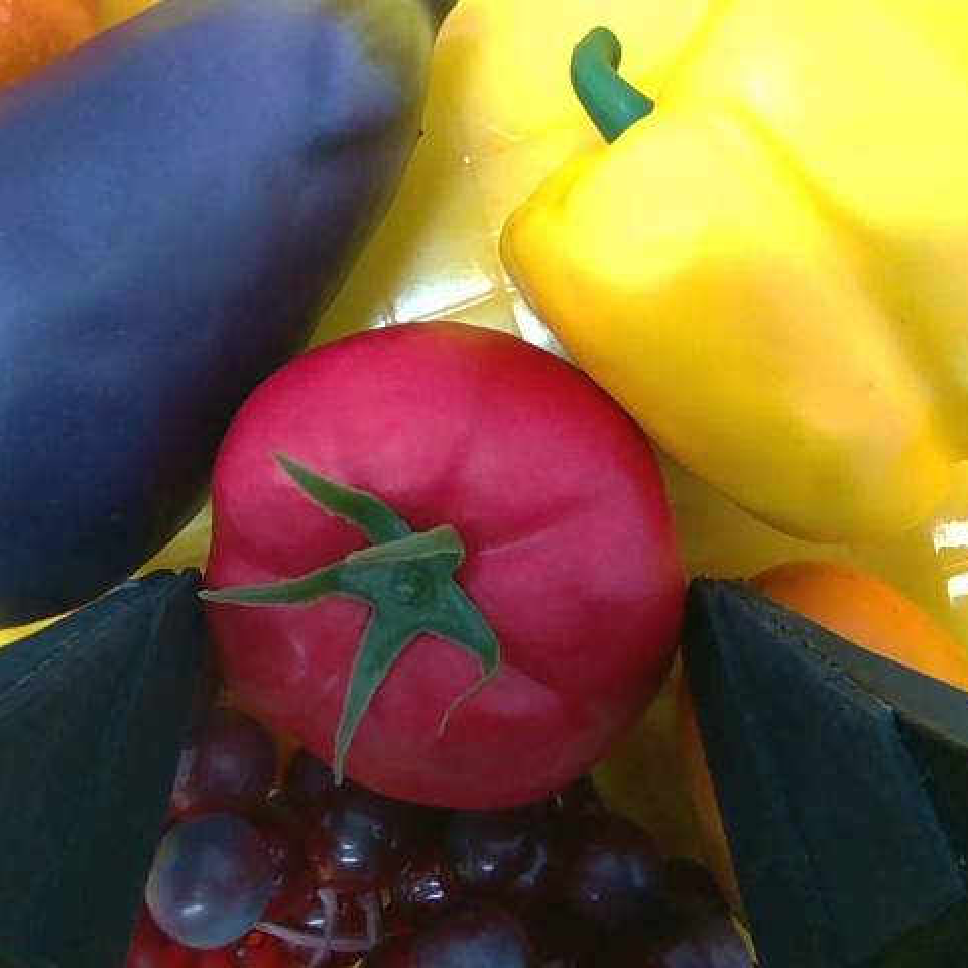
Treating the picture as a map oriented with north at the top, which is further south: the red toy tomato at pixel (493,458) or the yellow pepper at pixel (795,267)? The red toy tomato
If the purple eggplant at pixel (11,323) drifted to the right in the image, would it gain clearance from the red toy tomato at pixel (493,458)? No
The gripper is over the red toy tomato at pixel (493,458) and must go to the yellow pepper at pixel (795,267). Which way across the image should it move, right or left? Right
If my eyes are on the purple eggplant at pixel (11,323) and I'm where the camera is, should I glance right or left to spot the yellow pepper at pixel (795,267)? Right
